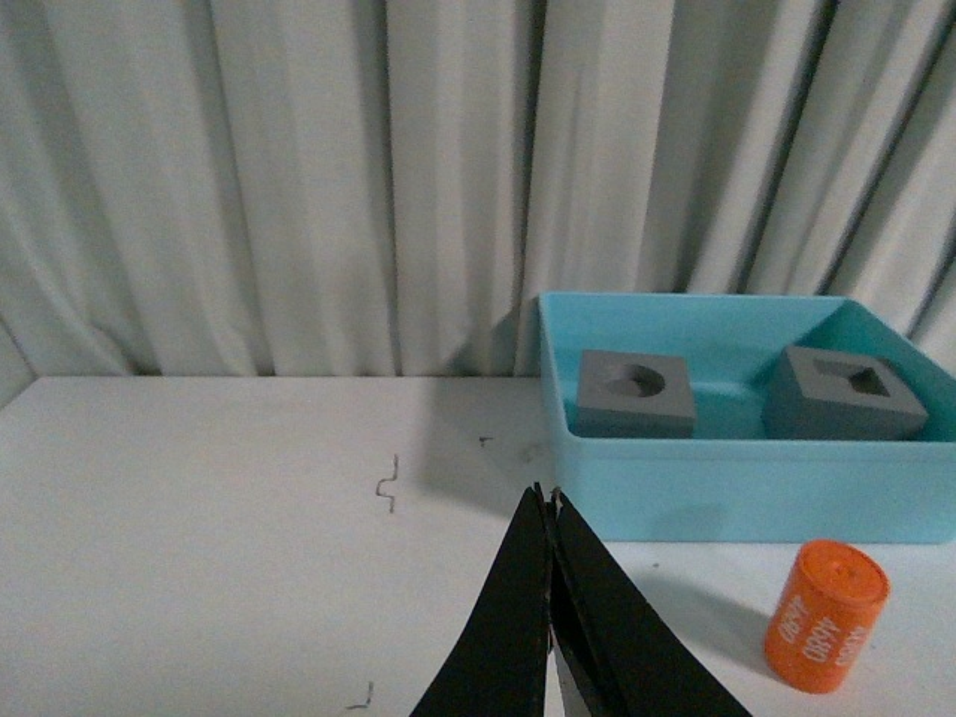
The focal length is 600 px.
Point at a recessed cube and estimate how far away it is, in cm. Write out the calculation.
Pixel: (632, 395)
Edge pixels: (578, 392), (694, 401)
Apparent size = √((694 - 578)² + (401 - 392)²) = 116 px
True size ≈ 8.8 cm
Distance = focal length · true size / apparent size = 600 · 8.8 / 116 = 45.5 cm
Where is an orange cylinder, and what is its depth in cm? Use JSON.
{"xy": [834, 596], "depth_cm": 30.8}
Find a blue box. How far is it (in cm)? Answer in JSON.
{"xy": [646, 504], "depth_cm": 41.9}
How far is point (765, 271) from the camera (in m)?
0.580
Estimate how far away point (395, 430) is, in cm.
56.1
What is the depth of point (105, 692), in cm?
34.9
